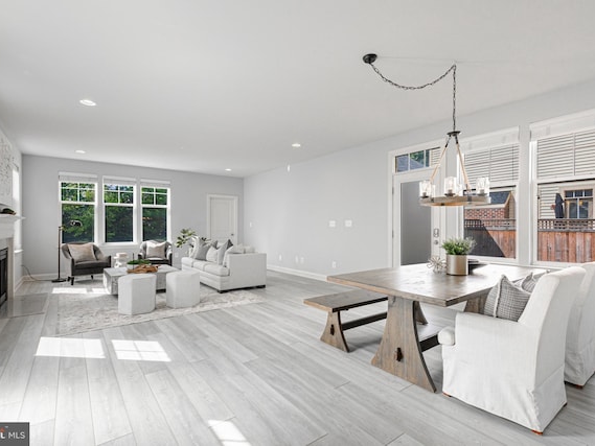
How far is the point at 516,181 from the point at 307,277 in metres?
4.39

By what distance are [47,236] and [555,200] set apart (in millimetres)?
9225

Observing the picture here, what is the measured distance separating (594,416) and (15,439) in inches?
138

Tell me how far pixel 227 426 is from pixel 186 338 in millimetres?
1585

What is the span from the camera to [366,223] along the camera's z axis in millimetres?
5870

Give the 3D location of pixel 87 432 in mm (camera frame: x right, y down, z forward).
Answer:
(-1212, 1210, 1767)

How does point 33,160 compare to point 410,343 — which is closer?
point 410,343

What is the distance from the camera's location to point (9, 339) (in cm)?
315

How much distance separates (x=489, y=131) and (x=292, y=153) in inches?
142

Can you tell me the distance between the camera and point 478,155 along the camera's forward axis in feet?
14.6

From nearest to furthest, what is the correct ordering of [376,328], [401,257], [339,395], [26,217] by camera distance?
1. [339,395]
2. [376,328]
3. [401,257]
4. [26,217]

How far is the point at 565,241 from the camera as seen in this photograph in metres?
3.71

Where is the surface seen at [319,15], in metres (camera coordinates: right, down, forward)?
(0.16, -1.53, 2.29)

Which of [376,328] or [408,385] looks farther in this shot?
[376,328]

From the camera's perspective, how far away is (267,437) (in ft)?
5.84

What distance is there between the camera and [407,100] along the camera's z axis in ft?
12.9

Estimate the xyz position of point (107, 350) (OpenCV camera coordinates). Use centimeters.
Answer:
(-183, 122, 295)

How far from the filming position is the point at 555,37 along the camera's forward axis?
2.60 metres

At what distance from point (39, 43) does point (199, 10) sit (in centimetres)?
151

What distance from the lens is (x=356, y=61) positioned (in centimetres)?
295

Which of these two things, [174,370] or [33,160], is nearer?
[174,370]

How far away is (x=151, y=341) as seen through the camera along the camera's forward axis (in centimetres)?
319

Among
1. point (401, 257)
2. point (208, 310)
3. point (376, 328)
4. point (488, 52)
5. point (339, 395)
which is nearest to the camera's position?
point (339, 395)
